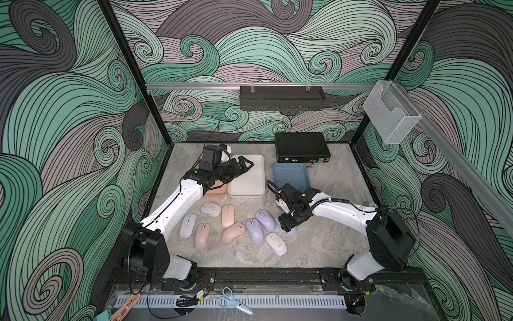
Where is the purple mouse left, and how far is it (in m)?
(257, 235), 0.845 m
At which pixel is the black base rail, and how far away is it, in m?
(264, 279), 0.764 m
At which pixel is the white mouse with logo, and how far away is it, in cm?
(275, 242), 82.1 cm
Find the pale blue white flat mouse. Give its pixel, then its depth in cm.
(186, 230), 86.9 cm
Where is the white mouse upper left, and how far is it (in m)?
(213, 209), 0.911 m
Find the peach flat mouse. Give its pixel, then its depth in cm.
(228, 210), 91.8 cm
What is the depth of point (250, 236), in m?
0.84
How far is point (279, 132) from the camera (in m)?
1.23
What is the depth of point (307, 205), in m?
0.60
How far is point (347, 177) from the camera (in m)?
1.07
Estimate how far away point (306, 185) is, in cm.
104.3
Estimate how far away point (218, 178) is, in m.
0.69
